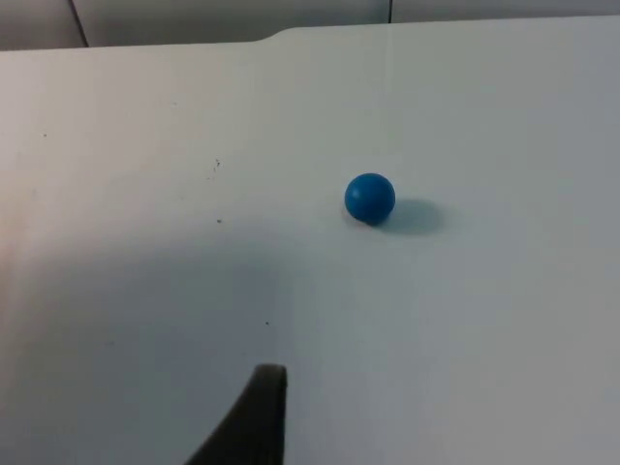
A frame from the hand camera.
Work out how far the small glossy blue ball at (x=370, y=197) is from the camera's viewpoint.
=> 50.7 cm
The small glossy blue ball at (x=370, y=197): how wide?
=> 4.5 cm
